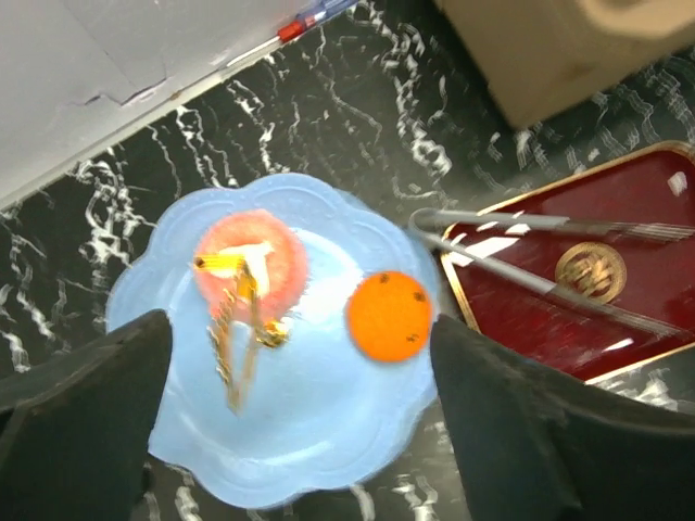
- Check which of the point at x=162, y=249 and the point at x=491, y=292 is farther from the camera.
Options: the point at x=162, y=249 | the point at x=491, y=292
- the point at x=491, y=292
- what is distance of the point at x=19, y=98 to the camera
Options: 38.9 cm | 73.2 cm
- 38.9 cm
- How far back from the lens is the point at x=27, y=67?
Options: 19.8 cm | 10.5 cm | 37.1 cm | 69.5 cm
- 37.1 cm
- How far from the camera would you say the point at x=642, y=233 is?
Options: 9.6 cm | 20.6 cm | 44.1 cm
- 44.1 cm
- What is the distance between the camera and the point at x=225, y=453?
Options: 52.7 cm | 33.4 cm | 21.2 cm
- 21.2 cm
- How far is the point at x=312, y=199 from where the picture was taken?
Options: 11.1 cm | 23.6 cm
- 23.6 cm
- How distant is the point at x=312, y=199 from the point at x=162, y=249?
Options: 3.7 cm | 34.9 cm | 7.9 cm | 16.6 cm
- 7.9 cm
